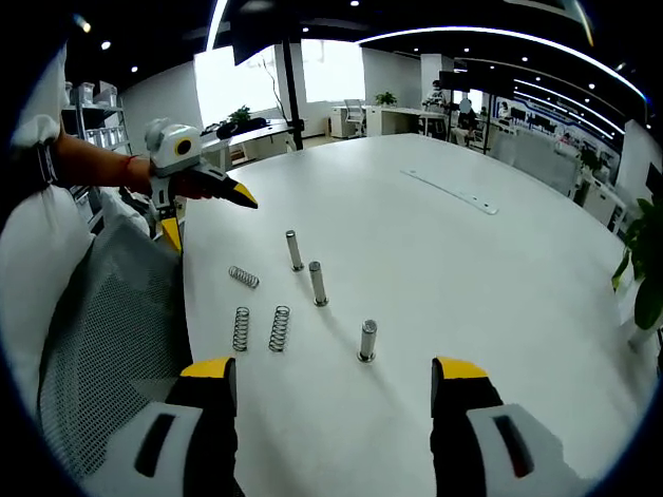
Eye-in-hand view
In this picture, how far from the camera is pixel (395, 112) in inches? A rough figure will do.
132 in

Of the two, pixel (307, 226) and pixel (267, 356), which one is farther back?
Pixel (307, 226)

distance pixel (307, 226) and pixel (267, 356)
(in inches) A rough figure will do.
9 in

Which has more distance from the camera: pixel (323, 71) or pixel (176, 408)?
Pixel (323, 71)

